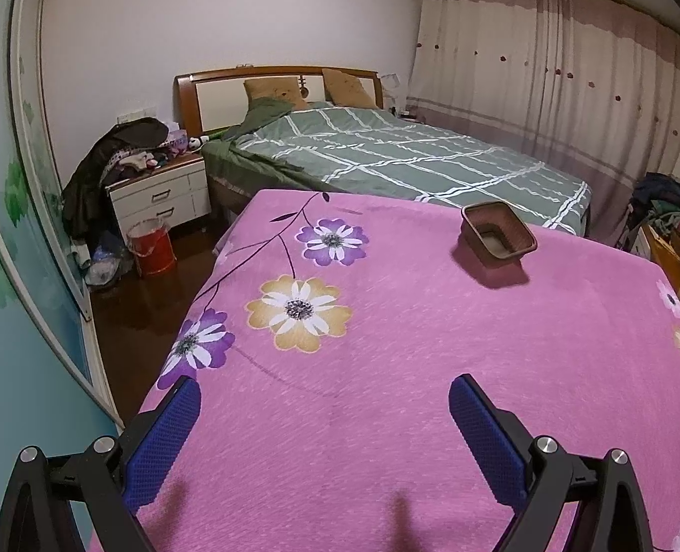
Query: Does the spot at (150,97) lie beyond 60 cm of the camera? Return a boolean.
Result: True
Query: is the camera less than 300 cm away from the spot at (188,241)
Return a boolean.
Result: True
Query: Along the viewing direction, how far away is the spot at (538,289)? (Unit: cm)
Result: 24.6 cm.
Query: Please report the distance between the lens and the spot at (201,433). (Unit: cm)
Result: 13.4 cm.
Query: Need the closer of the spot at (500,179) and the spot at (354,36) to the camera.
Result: The spot at (500,179).
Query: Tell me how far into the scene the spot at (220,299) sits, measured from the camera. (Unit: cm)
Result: 21.8 cm.
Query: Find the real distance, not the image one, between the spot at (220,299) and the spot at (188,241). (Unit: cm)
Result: 172.0 cm.
